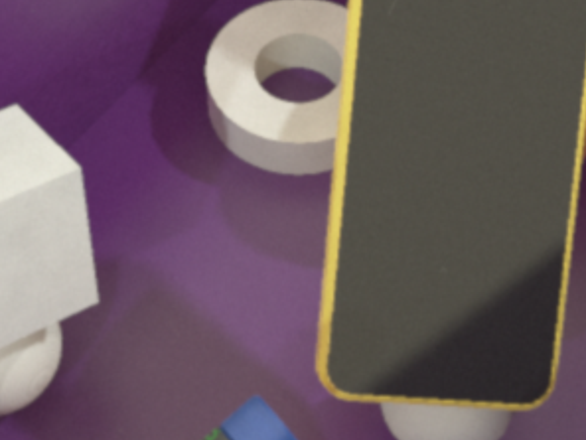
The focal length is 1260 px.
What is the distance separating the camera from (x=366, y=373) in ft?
1.154

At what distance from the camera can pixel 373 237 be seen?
349 mm

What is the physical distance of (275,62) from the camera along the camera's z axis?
0.472 m

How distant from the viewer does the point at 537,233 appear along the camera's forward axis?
35.6 centimetres

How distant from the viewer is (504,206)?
13.93 inches

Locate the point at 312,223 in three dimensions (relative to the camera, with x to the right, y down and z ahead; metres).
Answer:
(0.007, 0.001, 0.441)

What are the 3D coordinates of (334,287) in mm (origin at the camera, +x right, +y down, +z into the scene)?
(11, 18, 348)

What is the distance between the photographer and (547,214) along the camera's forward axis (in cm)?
35.6

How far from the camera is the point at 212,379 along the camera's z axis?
408mm

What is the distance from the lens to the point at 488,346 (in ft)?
1.171
